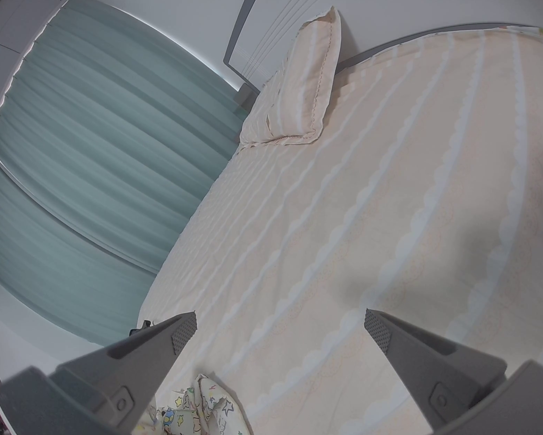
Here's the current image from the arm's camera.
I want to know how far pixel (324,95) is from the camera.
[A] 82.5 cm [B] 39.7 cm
B
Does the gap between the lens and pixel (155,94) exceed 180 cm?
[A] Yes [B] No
B
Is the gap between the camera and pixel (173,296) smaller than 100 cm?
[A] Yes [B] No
A
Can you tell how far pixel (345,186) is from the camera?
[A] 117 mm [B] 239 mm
B
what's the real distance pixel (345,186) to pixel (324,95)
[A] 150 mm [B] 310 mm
B
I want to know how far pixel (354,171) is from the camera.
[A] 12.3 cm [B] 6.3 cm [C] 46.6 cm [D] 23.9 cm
D
